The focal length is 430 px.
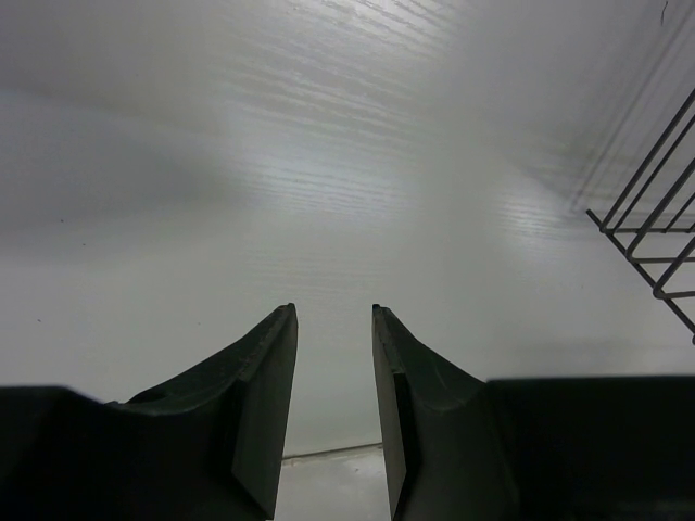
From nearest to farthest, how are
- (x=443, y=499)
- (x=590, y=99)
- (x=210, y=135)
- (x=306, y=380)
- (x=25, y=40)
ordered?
1. (x=443, y=499)
2. (x=25, y=40)
3. (x=210, y=135)
4. (x=590, y=99)
5. (x=306, y=380)

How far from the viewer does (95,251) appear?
0.190 m

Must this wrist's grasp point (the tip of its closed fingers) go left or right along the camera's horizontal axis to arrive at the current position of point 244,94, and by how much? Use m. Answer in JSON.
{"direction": "left", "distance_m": 0.036}

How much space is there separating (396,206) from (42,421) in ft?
0.693

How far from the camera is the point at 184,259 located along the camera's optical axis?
0.209 m

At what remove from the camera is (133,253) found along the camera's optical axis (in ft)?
0.647

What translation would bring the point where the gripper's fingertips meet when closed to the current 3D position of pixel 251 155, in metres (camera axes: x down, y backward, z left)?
(-0.065, -0.038, 0.037)

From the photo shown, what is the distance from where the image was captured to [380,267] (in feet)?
0.851

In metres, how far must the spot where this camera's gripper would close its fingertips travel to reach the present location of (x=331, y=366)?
0.167

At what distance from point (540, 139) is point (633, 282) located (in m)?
0.224

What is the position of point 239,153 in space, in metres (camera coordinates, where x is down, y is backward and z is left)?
(-0.047, -0.185, 0.049)

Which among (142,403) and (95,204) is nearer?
(142,403)

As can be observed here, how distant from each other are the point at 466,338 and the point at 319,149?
0.702 ft

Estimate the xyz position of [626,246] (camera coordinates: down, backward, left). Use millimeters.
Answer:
(-11, -327, -213)

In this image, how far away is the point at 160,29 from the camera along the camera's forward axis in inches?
5.78

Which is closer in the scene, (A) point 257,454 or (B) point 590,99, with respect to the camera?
(A) point 257,454

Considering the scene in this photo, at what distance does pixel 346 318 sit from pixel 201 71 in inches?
6.70

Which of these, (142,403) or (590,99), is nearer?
(142,403)

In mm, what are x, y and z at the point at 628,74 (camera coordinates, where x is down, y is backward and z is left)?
(-102, -229, -150)

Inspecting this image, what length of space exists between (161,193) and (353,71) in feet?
0.321

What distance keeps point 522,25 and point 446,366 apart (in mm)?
175

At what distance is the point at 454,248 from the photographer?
0.888ft

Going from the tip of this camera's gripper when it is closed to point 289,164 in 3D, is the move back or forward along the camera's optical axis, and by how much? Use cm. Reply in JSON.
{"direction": "forward", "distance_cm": 4.7}

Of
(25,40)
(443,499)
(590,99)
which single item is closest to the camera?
(443,499)

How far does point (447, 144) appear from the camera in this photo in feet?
0.720

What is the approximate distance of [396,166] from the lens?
0.217 meters

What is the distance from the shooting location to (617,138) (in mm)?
258
